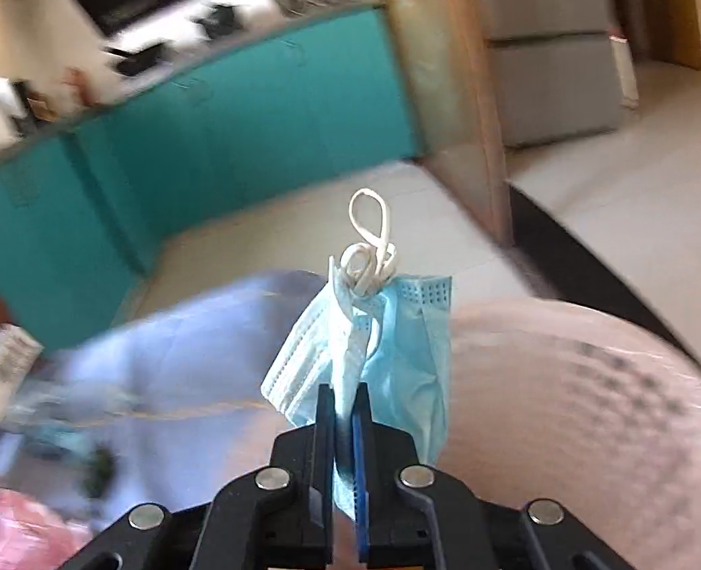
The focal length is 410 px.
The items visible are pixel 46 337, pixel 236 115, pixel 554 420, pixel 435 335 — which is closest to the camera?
pixel 435 335

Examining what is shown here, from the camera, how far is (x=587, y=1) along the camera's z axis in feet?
4.108

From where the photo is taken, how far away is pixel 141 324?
46.0cm

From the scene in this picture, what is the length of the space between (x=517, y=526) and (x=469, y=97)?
110.8 cm

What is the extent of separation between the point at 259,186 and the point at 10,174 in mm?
1070

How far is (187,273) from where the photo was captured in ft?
5.018

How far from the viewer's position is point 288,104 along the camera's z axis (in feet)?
5.179

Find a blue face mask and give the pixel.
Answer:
(404,354)

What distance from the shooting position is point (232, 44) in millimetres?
1406

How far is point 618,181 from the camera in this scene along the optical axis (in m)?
1.265

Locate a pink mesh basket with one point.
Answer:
[619,428]

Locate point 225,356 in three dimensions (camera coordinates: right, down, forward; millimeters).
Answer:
(-113, 65, 360)

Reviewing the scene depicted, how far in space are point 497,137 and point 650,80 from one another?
8.952 ft

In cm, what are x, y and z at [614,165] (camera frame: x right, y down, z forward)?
(105.7, -48.2, 136.5)

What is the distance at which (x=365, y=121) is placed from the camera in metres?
1.657

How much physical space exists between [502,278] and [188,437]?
89.5 centimetres

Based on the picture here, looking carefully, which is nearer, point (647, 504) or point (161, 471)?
point (647, 504)

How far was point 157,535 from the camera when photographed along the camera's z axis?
0.059 metres

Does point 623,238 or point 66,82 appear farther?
point 66,82
